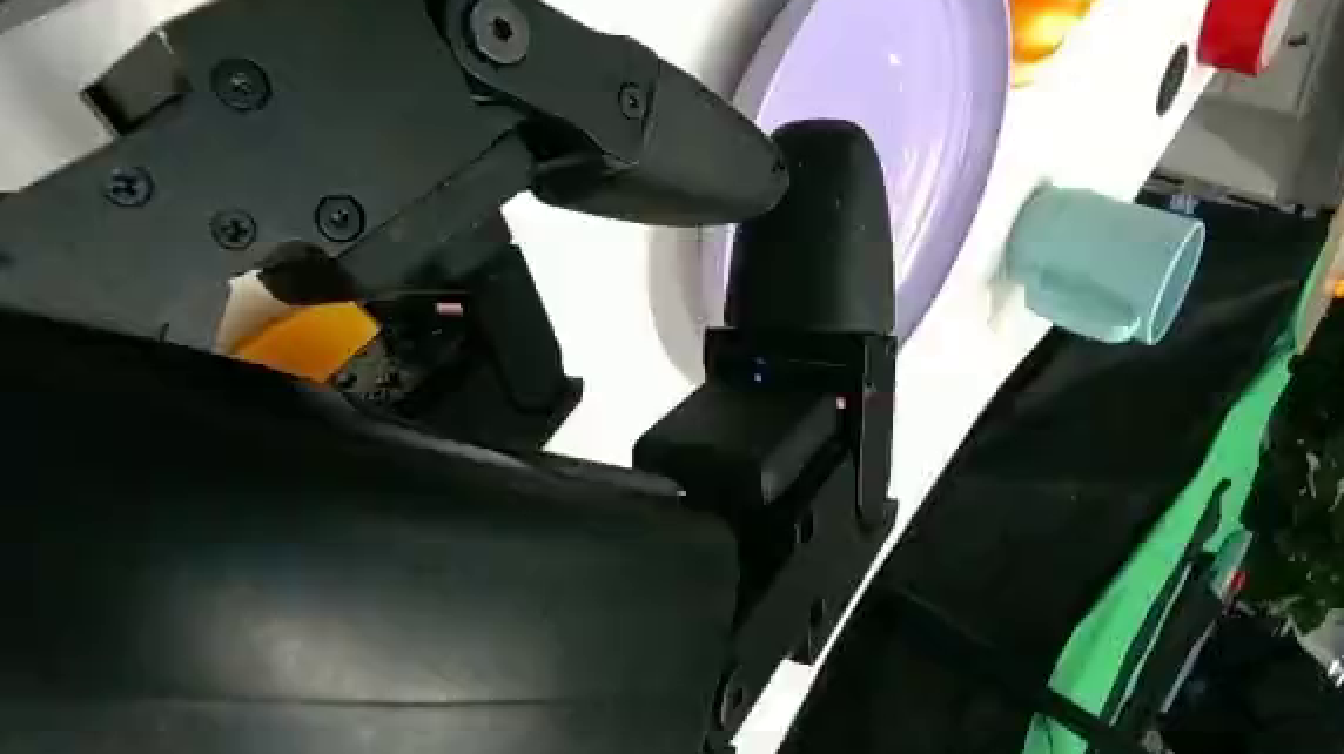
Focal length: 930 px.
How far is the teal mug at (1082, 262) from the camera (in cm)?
56.9
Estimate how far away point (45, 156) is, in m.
0.158
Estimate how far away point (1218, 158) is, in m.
2.099
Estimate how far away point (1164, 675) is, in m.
1.327
